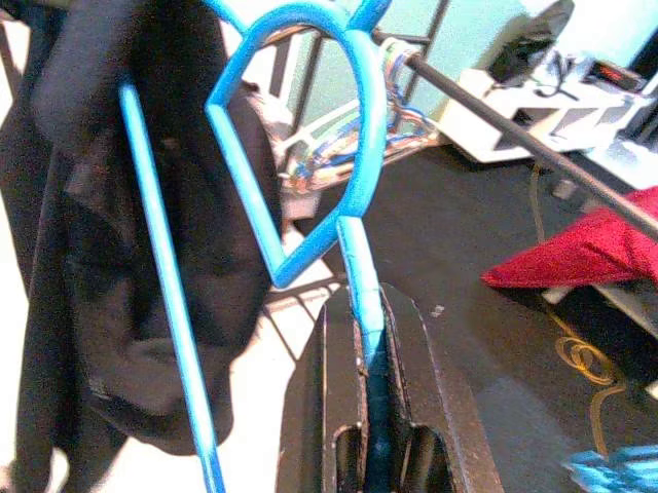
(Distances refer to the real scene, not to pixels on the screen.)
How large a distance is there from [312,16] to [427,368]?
0.092 m

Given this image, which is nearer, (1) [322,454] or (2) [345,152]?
(1) [322,454]

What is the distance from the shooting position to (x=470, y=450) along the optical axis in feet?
0.206

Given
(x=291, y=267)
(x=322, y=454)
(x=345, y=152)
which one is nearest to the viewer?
(x=322, y=454)

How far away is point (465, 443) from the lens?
0.063 metres

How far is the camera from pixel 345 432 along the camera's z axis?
6.3cm

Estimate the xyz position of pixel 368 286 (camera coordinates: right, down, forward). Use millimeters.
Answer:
(8, 9, 86)

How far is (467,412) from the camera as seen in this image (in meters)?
0.068

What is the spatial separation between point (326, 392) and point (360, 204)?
1.65 inches

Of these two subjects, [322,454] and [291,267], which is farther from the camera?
[291,267]

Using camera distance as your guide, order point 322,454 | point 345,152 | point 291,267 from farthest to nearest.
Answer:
point 345,152, point 291,267, point 322,454

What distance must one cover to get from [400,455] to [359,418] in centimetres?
1.2

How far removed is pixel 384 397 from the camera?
0.245 ft

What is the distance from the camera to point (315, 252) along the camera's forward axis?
0.379 feet

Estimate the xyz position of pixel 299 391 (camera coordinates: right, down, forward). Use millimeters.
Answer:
(-5, 26, 73)

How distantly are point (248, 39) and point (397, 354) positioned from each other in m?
0.117

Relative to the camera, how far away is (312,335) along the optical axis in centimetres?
8.3

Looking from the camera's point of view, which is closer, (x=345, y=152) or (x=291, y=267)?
(x=291, y=267)

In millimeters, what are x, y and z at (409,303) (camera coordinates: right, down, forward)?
(17, 13, 88)

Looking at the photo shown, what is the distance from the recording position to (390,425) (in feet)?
0.235

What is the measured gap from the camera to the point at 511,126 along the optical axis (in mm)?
450
